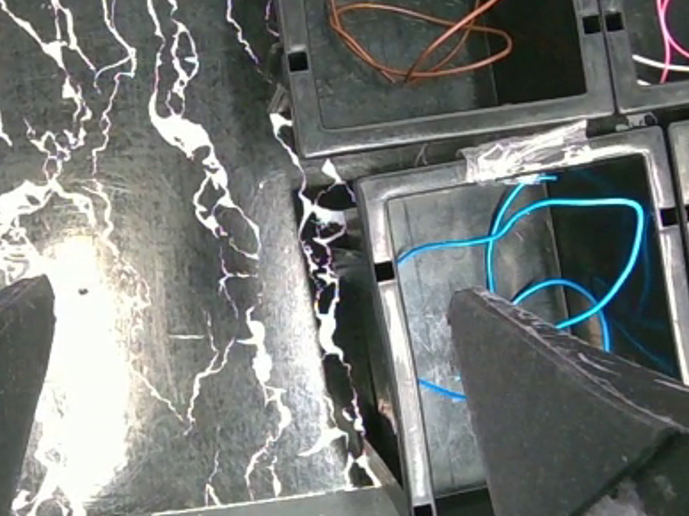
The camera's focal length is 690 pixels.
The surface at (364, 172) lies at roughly 27.8 centimeters from the camera.
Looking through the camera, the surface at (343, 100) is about 32.0 centimeters away.
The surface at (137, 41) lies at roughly 30.6 centimeters from the camera.
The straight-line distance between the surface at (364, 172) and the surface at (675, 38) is 18.4 centimeters.
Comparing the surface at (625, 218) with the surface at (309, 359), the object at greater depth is the surface at (309, 359).
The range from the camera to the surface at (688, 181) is 27.1 centimeters.
